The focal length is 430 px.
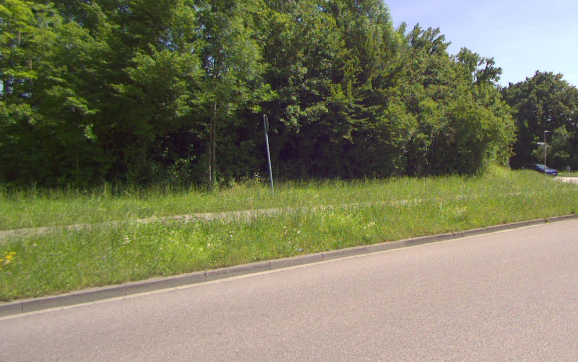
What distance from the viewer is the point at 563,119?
2709 inches

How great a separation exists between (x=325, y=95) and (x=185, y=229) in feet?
41.7

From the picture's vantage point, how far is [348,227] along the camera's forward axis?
8.57 metres

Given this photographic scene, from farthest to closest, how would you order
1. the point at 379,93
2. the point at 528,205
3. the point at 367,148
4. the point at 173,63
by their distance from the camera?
the point at 367,148 > the point at 379,93 > the point at 173,63 > the point at 528,205

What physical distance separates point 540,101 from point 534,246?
7611 centimetres

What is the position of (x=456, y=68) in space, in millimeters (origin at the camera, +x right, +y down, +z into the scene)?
(13339, -8598, 32858)

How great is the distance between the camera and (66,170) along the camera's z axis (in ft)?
57.1

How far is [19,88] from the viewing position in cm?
1723

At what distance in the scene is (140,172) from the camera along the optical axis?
17.8 m

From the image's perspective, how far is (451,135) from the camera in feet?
77.7

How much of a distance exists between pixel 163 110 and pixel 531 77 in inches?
3006

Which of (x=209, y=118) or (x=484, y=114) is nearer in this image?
(x=209, y=118)

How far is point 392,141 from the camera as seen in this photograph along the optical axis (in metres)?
20.8

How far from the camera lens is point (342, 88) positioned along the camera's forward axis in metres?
20.3

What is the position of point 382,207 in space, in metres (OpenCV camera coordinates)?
(2.04, 0.56, 9.23)

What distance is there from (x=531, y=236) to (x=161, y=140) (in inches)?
661

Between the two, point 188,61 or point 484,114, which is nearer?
point 188,61

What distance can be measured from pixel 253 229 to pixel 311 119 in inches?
483

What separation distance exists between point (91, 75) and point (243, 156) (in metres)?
6.88

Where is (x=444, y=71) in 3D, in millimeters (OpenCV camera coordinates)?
(10725, -7194, 28513)

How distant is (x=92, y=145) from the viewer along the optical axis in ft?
53.8

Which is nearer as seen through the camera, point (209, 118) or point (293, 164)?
point (209, 118)

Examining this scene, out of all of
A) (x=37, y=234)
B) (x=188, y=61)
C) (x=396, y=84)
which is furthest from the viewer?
(x=396, y=84)
